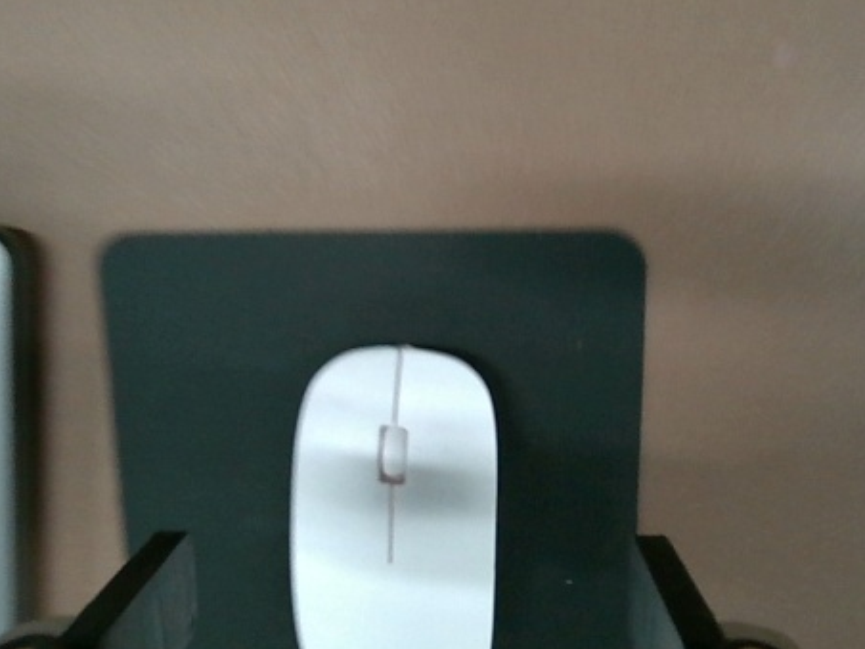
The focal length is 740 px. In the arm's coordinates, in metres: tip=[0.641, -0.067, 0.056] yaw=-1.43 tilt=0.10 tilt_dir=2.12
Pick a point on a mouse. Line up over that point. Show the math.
Mouse: at (395, 473)
Spot straight below the gripper: (437, 491)
Error right in the image ≈ -0.011 m
Error up in the image ≈ 0.006 m
Image right, in the arm's axes = (cos(yaw), sin(yaw)) = (cos(-1.43), sin(-1.43)) = (0.140, -0.990)
Image up, in the arm's axes = (-sin(yaw), cos(yaw)) = (0.990, 0.140)
Move = error right * image right + error up * image up = -0.011 * (0.140, -0.990) + 0.006 * (0.990, 0.140) = (0.004, 0.012) m
New position = tip + move = (0.641, -0.067) + (0.004, 0.012) = (0.645, -0.055) m
Distance to move = sqrt(0.004^2 + 0.012^2) = 0.013 m
Lined up before moving (within 0.02 m)? 0.013 < 0.02, so yes
